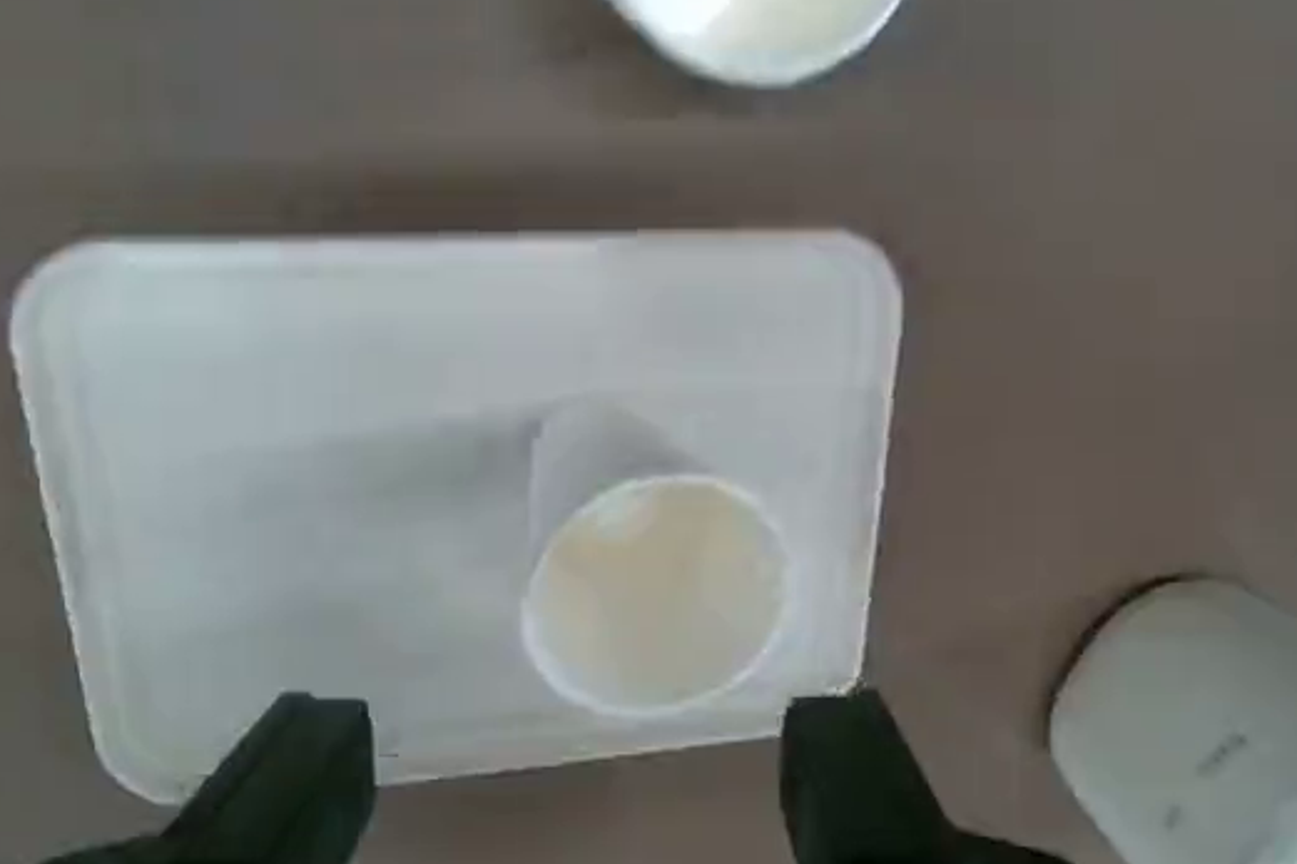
**How long do you think the mat is? Report lengths in mm. Tell me briefly.**
About 307 mm.

